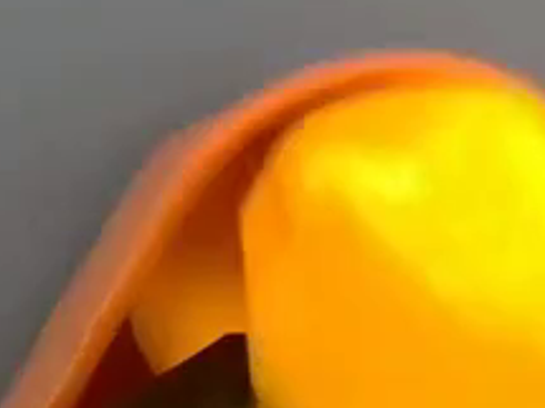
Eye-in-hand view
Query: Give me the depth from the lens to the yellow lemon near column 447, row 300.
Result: Along the camera's viewing axis, the yellow lemon near column 447, row 300 is 0.083 m out.
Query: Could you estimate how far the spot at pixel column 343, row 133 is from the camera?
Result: Seen from the camera, the spot at pixel column 343, row 133 lies at a depth of 0.090 m.
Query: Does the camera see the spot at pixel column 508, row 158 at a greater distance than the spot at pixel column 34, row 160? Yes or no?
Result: No
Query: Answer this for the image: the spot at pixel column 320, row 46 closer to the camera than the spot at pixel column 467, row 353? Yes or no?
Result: No
